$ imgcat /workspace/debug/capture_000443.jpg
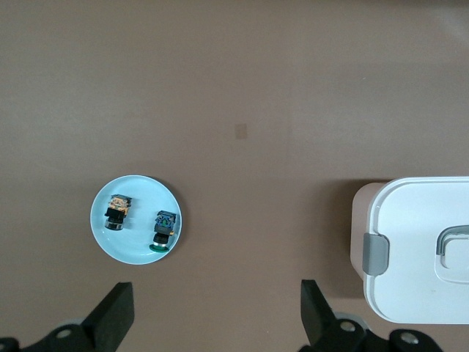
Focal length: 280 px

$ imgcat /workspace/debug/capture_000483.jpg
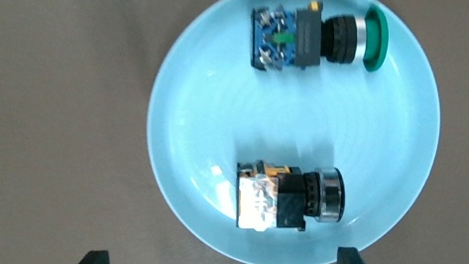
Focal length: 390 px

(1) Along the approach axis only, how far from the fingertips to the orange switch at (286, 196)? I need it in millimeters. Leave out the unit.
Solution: 67
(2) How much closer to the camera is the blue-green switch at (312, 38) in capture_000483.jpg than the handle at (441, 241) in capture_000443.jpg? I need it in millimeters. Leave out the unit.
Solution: 222
